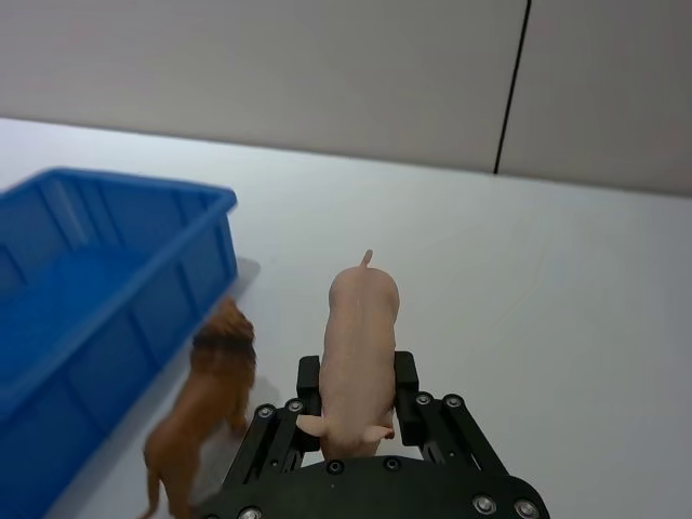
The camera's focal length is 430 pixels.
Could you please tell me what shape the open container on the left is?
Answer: Roughly rectangular
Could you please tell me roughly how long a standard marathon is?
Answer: About 42.2 kilometres
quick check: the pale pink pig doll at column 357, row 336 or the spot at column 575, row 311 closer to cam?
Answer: It's the pale pink pig doll at column 357, row 336.
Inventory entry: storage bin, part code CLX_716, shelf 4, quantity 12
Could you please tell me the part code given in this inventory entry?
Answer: CLX_716
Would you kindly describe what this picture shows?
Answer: A black gripper is holding a pale pink toy pig above a white surface, with a brown toy animal and a blue plastic bin to the left.
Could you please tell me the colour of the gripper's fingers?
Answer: The gripper's fingers are black.
